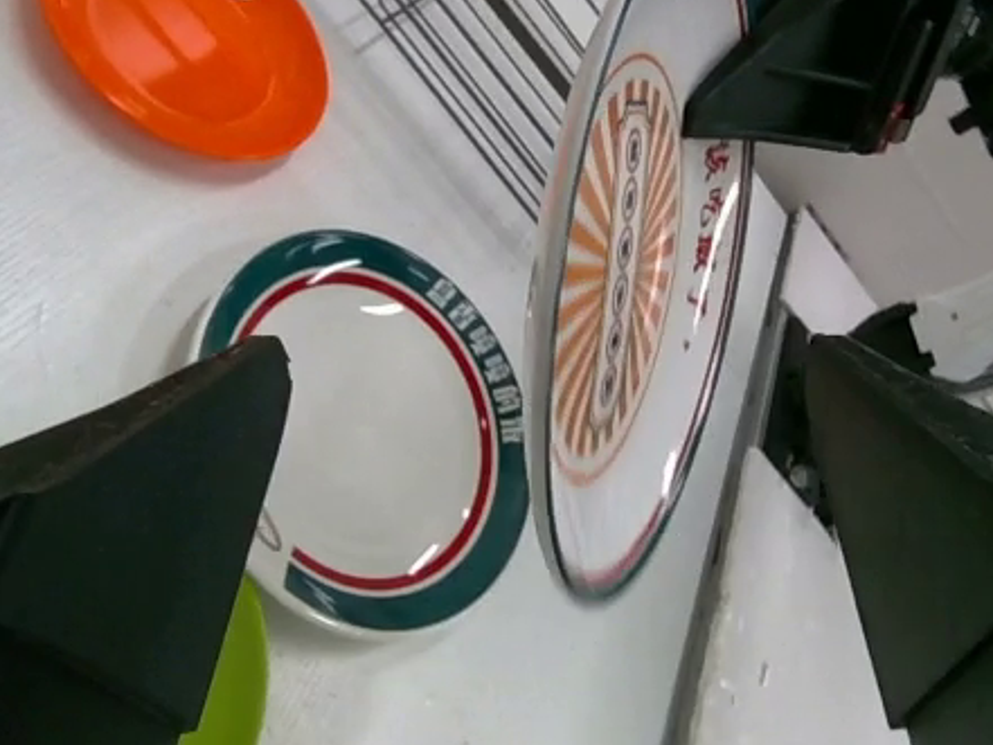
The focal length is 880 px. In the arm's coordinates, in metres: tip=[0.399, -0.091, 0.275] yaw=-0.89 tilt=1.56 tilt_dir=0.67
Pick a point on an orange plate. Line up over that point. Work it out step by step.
Orange plate: pixel (181, 25)
Where the gripper would land: (17, 641)
Offset right in the picture ≈ -0.031 m (measured in the arm's xy plane; from this camera angle, the point appears right of the landing spot)
Offset up in the picture ≈ 0.289 m
Picture right, in the arm's axes = (cos(yaw), sin(yaw)) = (cos(-0.89), sin(-0.89)) = (0.629, -0.777)
Picture up, in the arm's axes = (-sin(yaw), cos(yaw)) = (0.777, 0.629)
Move = offset right × picture right + offset up × picture up = -0.031 × (0.629, -0.777) + 0.289 × (0.777, 0.629) = (0.205, 0.206) m
Goal = tip + move = (0.399, -0.091) + (0.205, 0.206) = (0.604, 0.115) m
Distance to move = √(0.205² + 0.206²) = 0.291 m
Lined up to begin with (within 0.02 m)? 0.291 ≥ 0.02, so no
